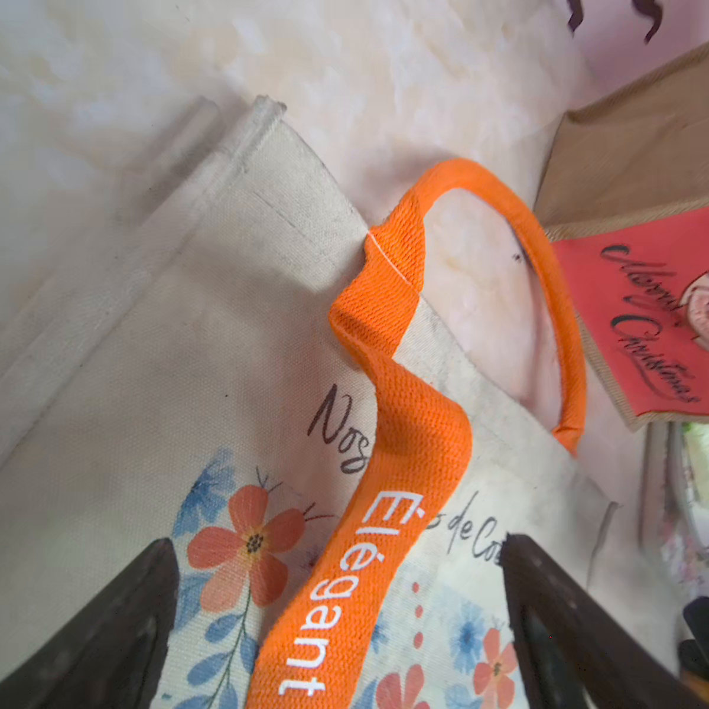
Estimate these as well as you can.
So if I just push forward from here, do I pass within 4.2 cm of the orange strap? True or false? False
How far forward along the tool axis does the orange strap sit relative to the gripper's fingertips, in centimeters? The gripper's remaining advance to be level with the orange strap is 1.0 cm.
